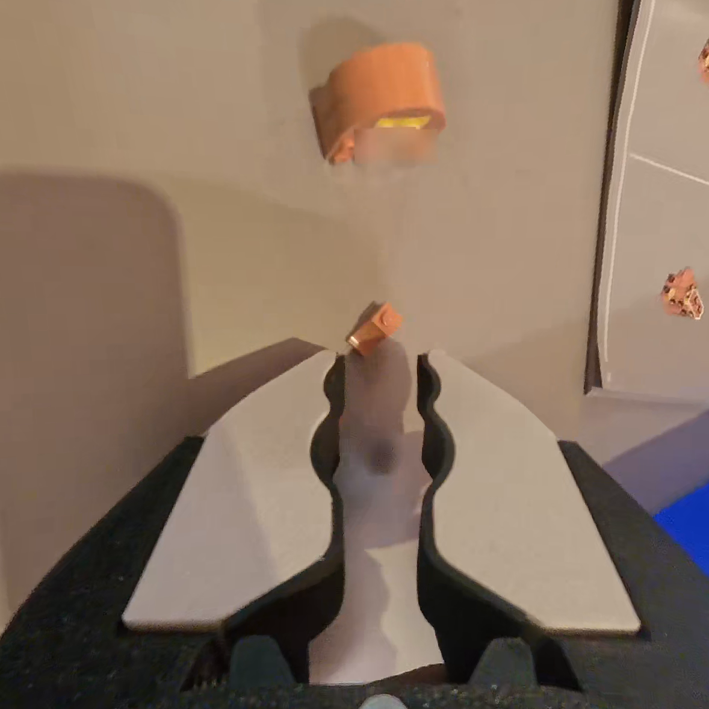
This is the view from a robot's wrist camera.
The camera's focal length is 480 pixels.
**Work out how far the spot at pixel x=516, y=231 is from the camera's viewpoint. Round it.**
0.18 m

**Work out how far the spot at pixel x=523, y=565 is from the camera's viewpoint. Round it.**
0.07 m

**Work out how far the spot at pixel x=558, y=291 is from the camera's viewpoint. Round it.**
0.18 m

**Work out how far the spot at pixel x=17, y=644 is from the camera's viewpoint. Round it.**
0.06 m

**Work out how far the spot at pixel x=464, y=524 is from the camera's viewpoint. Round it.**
0.07 m

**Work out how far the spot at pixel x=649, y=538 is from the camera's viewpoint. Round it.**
0.07 m

